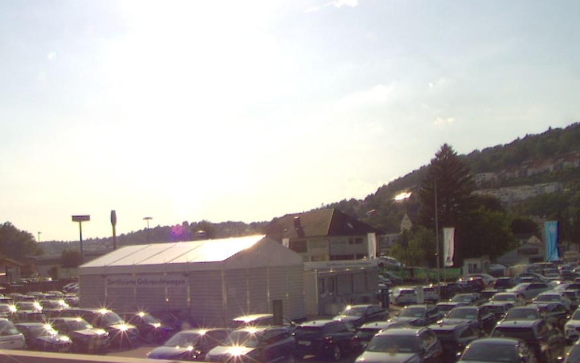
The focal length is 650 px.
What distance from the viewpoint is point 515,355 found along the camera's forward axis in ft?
65.2

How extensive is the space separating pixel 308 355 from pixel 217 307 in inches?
483

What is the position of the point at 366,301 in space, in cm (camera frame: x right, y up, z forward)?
(631, -975, 5642)

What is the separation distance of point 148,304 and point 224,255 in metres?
5.61

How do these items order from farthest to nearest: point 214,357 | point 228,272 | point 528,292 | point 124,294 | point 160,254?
point 528,292 → point 160,254 → point 124,294 → point 228,272 → point 214,357

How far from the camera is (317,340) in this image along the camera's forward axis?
25.5 metres

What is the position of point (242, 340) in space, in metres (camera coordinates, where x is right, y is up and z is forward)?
(-1.68, -5.49, 23.23)

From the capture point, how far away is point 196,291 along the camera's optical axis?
3751cm

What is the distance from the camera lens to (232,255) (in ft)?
126

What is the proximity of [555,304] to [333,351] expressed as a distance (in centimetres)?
2333

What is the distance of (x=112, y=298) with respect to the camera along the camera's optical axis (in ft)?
133

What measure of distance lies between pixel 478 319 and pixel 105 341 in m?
17.8

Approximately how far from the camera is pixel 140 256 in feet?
142

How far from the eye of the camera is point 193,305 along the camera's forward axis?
37578 millimetres

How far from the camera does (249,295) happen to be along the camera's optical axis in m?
39.0

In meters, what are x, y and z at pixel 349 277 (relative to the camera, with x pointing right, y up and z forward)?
(4.61, -7.46, 54.03)

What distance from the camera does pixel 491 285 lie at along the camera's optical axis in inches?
3257

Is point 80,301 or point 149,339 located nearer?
point 149,339

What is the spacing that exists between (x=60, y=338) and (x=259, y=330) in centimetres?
1025

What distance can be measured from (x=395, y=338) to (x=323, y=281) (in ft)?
97.8

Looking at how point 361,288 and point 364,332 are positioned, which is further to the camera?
point 361,288

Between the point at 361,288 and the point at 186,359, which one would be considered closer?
the point at 186,359

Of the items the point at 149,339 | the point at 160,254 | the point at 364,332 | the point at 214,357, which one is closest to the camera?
the point at 214,357
